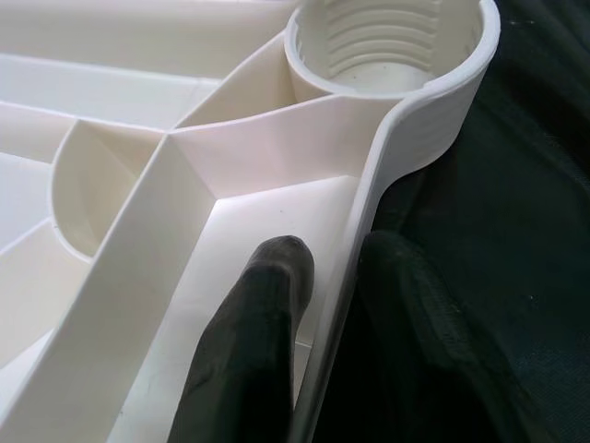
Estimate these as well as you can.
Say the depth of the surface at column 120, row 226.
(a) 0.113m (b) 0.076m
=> a
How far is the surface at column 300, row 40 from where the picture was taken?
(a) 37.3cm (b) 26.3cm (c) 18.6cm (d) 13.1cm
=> d
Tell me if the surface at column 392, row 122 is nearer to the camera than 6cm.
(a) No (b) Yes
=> a
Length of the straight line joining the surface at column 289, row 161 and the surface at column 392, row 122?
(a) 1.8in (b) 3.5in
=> a
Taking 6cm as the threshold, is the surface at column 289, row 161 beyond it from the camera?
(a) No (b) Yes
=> b
